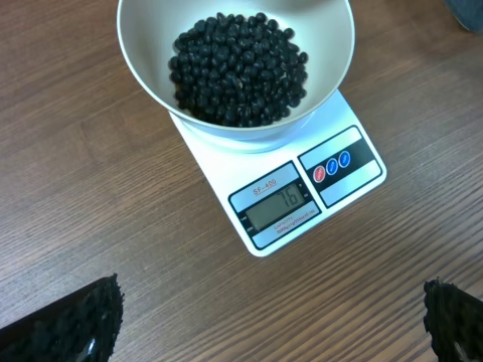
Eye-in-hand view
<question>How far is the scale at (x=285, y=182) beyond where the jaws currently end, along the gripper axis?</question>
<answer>About 19.4cm.</answer>
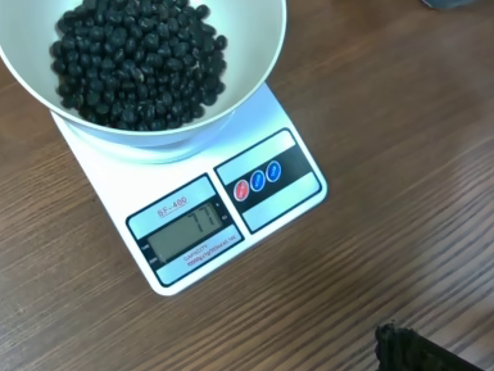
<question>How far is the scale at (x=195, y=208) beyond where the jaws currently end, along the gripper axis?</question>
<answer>About 19.1cm.</answer>
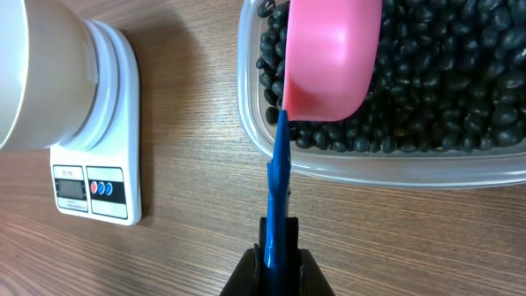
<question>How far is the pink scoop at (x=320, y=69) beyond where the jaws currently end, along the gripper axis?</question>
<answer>About 5.1cm.</answer>
